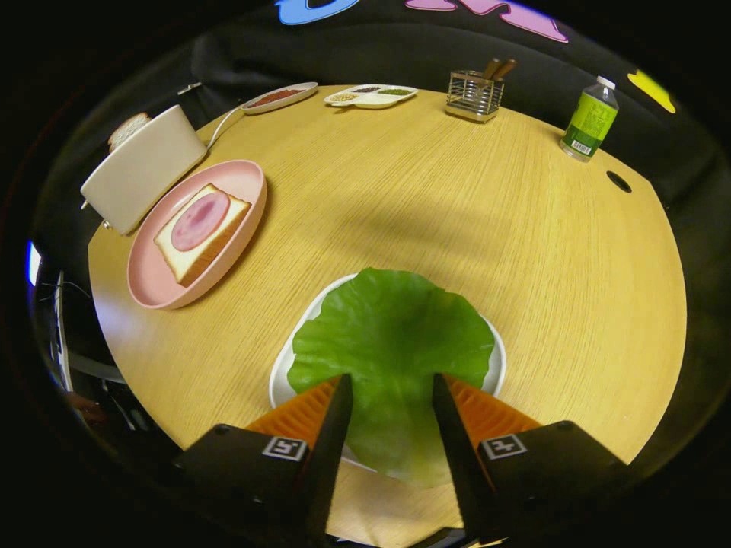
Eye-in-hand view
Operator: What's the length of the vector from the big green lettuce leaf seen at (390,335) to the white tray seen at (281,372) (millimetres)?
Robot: about 92 millimeters
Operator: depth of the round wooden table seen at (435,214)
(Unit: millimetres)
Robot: about 219 millimeters
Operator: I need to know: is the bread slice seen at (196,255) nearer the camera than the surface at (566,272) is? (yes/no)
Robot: no
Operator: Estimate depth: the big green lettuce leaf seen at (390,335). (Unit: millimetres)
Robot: about 160 millimeters
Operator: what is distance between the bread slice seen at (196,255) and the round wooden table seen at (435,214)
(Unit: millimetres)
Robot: about 243 millimeters
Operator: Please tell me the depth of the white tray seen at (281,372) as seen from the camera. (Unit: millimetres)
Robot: about 170 millimeters
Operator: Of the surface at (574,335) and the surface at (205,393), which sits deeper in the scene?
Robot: the surface at (205,393)
